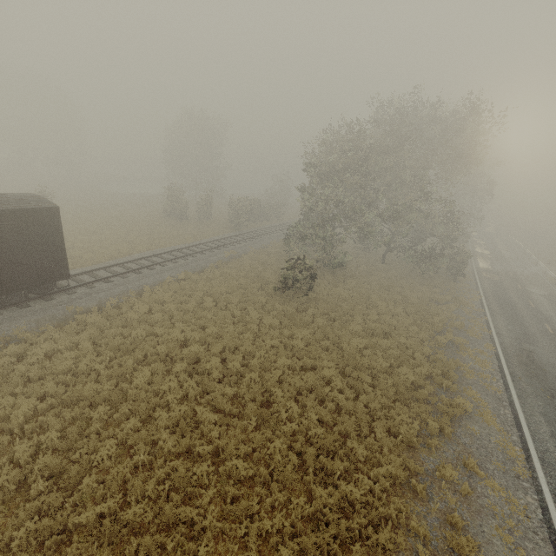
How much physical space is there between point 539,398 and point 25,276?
23926 millimetres

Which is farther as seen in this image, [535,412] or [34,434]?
[535,412]

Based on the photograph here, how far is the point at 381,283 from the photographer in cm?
2406

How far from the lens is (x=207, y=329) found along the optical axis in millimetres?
13969

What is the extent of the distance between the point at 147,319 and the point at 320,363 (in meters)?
9.44

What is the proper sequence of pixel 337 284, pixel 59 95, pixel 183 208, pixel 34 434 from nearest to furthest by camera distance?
pixel 34 434 → pixel 337 284 → pixel 183 208 → pixel 59 95

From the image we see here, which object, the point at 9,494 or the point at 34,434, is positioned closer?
the point at 9,494

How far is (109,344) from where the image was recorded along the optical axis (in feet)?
39.4

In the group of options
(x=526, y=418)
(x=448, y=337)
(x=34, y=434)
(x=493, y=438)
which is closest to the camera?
(x=34, y=434)

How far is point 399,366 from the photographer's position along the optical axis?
13891mm

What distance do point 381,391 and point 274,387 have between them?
4476mm

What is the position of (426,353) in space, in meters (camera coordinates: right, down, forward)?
(8.02, 4.07, 15.05)

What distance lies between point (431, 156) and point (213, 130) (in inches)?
1334

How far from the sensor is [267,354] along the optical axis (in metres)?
13.6

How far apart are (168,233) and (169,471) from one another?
1005 inches

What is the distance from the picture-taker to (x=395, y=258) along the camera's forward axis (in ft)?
106

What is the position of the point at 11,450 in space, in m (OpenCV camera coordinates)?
(-7.64, 4.95, 7.98)

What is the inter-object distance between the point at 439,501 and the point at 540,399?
8495 millimetres

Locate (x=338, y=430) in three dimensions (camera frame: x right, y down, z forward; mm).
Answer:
(2170, 5480, 9992)

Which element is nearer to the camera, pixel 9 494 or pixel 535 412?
pixel 9 494

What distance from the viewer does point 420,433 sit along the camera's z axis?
10.3 m

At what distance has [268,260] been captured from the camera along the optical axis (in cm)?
2522
